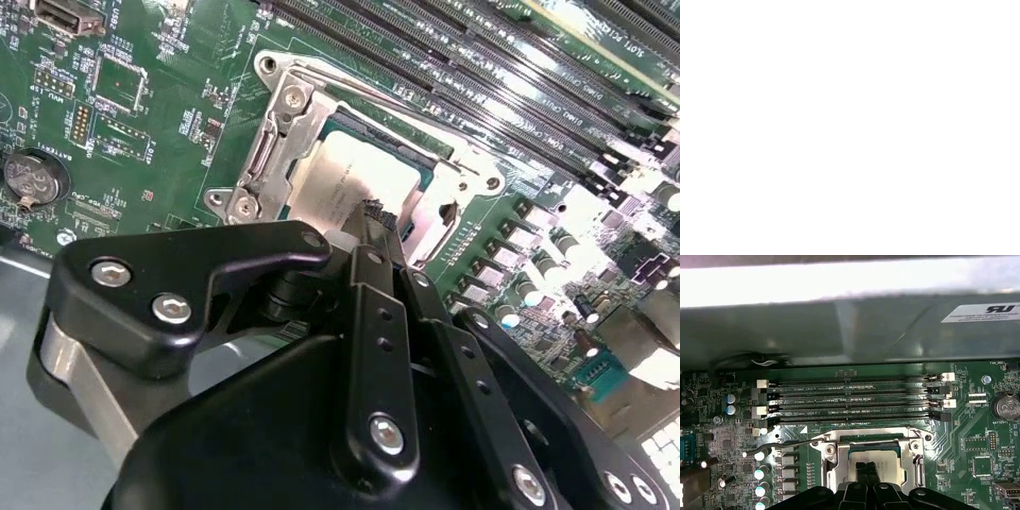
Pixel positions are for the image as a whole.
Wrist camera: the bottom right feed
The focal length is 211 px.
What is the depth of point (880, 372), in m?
0.18
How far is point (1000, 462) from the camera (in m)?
0.17
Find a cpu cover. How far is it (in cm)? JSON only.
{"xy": [831, 459], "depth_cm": 17.1}
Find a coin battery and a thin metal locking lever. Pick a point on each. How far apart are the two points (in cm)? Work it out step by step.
Coin battery: at (1005, 406), depth ≈ 17.1 cm
Thin metal locking lever: at (781, 443), depth ≈ 17.6 cm
Offset in the image plane ≈ 18.7 cm
Depth offset = 17.6 - 17.1 = 0.5 cm
Straight-line distance = √(offset in the image plane² + depth offset²) = √(18.7² + 0.5²) = 18.7 cm
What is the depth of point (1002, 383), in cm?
17.7
